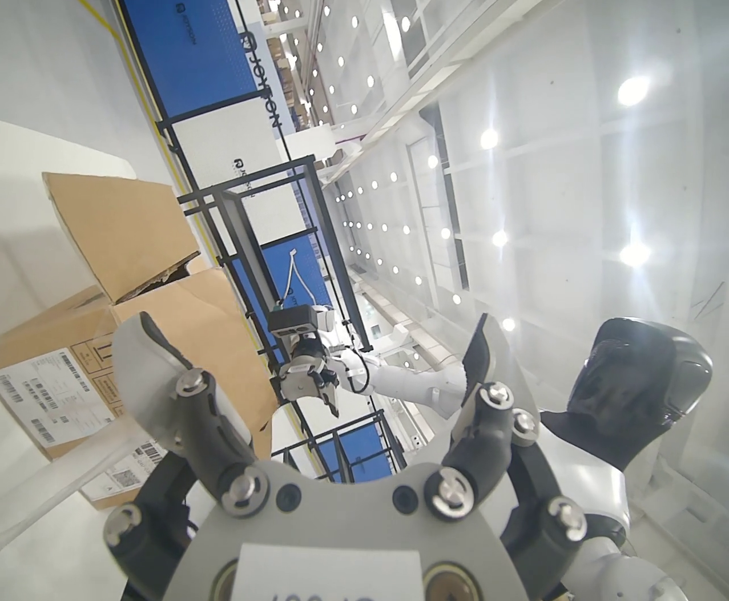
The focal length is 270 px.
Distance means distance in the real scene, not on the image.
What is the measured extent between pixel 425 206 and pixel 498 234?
5.637ft

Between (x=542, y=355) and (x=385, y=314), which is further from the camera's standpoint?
(x=385, y=314)

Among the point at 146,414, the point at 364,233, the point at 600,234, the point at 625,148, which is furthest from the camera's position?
the point at 364,233

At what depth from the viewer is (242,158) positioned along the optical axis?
278.6 cm

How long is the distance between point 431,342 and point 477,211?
3070mm

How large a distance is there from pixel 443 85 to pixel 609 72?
2357mm

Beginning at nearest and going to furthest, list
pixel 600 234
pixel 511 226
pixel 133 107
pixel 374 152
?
pixel 133 107 < pixel 600 234 < pixel 511 226 < pixel 374 152

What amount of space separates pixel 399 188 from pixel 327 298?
393.7cm

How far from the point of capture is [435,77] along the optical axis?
413.7cm

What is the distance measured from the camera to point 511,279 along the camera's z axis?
4884mm

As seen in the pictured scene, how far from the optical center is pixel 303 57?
5.616 m

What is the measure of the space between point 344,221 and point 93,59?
580.9 cm

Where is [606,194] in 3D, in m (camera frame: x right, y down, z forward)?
(3.034, -1.323, 3.419)

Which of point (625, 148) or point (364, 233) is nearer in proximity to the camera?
point (625, 148)

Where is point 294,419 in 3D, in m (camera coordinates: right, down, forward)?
(-0.964, 1.648, 3.690)

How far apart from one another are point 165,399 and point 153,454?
31.3 cm

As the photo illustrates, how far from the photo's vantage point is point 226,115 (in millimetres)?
2633

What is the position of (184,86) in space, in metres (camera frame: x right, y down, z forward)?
(-1.756, -2.108, 2.471)

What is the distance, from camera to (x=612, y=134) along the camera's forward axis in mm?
3106

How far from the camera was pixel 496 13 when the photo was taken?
3.045m

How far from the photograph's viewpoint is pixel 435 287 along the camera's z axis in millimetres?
6426

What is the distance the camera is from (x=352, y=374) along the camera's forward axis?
1.597ft
